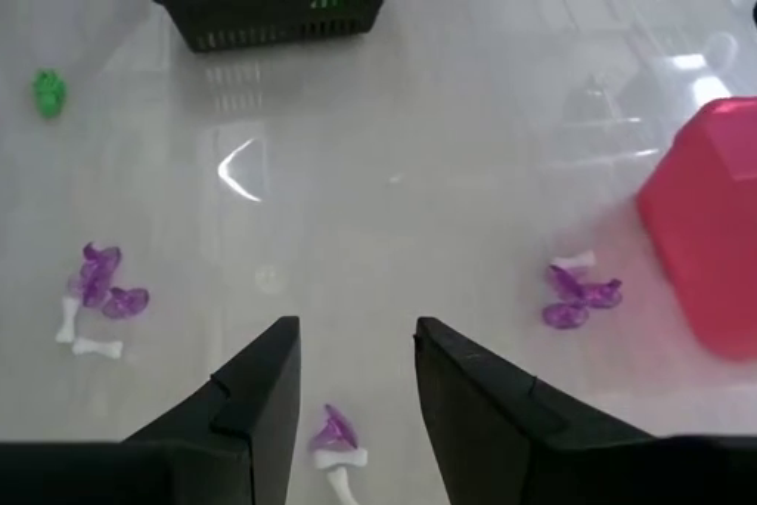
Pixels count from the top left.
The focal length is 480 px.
Which is nearer the gripper, the white bone at (337, 477) or the pink plastic bin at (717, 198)?
Answer: The white bone
